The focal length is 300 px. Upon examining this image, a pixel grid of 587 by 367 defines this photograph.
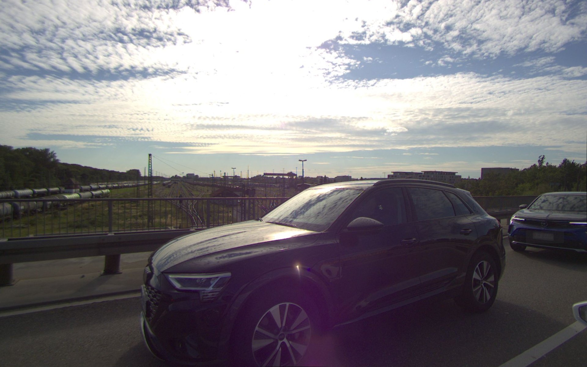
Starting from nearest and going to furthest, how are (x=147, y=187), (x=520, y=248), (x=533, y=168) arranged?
(x=520, y=248)
(x=147, y=187)
(x=533, y=168)

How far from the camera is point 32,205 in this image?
657 centimetres

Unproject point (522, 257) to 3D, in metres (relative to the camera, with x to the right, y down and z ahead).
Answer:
(5.18, 1.58, 6.86)

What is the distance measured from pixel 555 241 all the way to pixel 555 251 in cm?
62

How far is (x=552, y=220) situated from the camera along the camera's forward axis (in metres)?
6.82

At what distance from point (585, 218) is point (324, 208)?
6152 mm

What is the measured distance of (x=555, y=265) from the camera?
619 centimetres

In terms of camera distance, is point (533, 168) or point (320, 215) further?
point (533, 168)

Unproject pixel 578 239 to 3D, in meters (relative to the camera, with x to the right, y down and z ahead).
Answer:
(6.02, 1.09, 6.40)

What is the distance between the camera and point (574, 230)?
6.53 metres

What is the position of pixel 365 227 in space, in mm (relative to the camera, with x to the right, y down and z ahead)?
(611, 355, 2640)

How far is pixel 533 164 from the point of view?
7251 centimetres

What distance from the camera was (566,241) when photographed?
6.59 m

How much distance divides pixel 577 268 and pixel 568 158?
9948cm

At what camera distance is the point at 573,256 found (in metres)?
6.79

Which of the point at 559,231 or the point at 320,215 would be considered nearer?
the point at 320,215

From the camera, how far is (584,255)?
7.05 m

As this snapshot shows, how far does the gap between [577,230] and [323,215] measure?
602 centimetres

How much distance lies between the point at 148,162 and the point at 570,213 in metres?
59.1

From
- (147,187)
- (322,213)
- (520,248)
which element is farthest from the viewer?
(147,187)

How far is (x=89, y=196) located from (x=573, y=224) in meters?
10.9

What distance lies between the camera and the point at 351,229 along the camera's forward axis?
268 cm

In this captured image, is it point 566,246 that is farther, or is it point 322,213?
point 566,246
